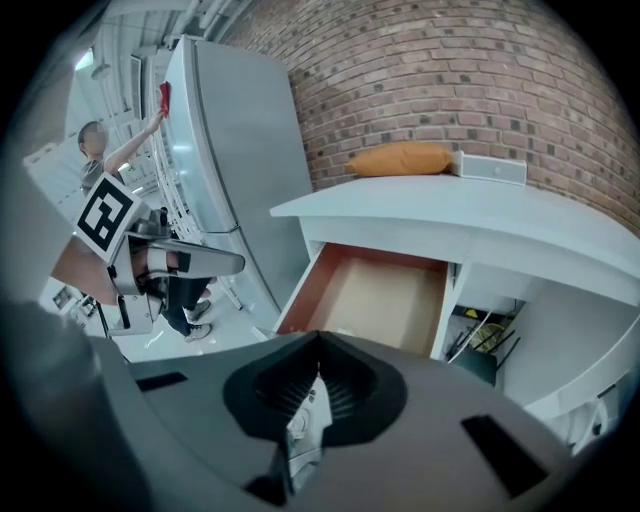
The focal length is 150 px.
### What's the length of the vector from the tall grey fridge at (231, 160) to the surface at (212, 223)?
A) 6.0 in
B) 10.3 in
B) 10.3 in

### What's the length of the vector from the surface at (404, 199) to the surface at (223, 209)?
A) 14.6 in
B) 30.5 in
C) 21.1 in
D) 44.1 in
C) 21.1 in

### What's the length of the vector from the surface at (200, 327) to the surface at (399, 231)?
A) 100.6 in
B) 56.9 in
B) 56.9 in

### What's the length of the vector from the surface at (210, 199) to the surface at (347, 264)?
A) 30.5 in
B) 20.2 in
B) 20.2 in

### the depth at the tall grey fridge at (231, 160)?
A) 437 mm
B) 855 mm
A) 437 mm

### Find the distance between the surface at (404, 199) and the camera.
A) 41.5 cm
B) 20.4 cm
B) 20.4 cm

